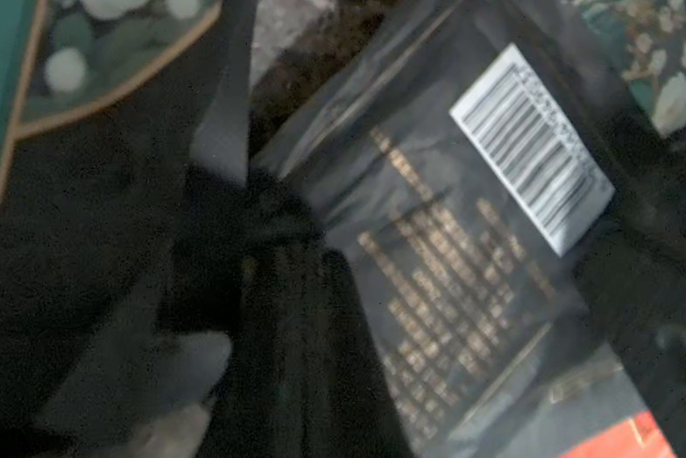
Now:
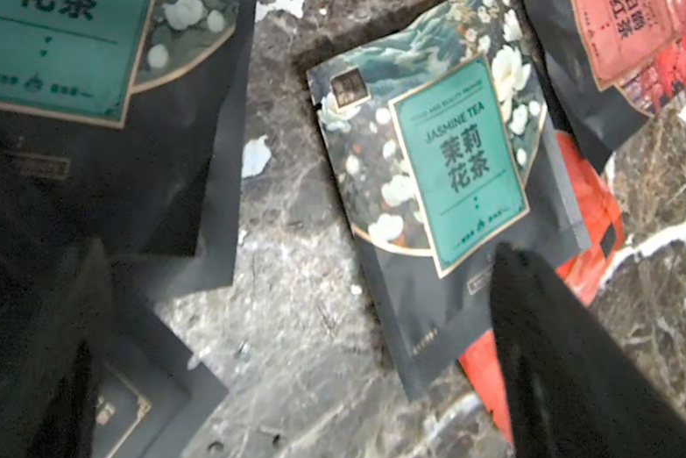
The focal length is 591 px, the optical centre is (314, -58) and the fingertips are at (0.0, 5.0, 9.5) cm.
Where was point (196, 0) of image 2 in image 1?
out of view
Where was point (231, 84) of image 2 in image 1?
[212, 104]
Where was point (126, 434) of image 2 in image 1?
out of view
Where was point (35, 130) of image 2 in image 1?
out of view
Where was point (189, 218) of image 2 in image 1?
[129, 362]
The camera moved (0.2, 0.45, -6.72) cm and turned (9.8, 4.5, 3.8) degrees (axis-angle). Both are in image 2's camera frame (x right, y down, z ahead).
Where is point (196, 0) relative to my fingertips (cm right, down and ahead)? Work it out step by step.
In image 1: out of view, so can't triangulate
Depth by eye ≈ 13.5 cm
Right of the camera = (x - centre x) · depth / focal length = (196 - 314) · 13.5 / 591 = -2.7 cm
Down from the camera = (y - centre y) · depth / focal length = (0 - (-58)) · 13.5 / 591 = 1.3 cm
Offset = (right, down, depth) - fingertips = (-2.7, 1.3, 13.5) - (0.0, 5.0, 9.5) = (-2.7, -3.7, 4.0) cm
Is that point where the fingertips would close? no
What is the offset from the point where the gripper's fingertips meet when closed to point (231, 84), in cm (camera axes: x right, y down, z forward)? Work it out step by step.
In image 1: (212, 104)
Lens distortion: small
With the camera's turn undone = (212, 104) rotated by (-9.8, -4.5, -3.8) degrees = (170, 232)
Shift in y = 232 - 84 = 148 px
Pixels from centre = 232 - (-58) = 290 px
Depth = (focal length · move down - pixels from centre · move ahead) / shift = (591 · 0.45 - 290 · (-6.72)) / 148 = (265.95 - (-1948.8)) / 148 = 2214.75 / 148 = 15.0 cm
Right of the camera ≈ -2.1 cm
Down from the camera ≈ 3.4 cm
Offset = (right, down, depth) - fingertips = (-2.1, 3.4, 15.0) - (0.0, 5.0, 9.5) = (-2.1, -1.6, 5.5) cm
Is that point where the fingertips would close? no
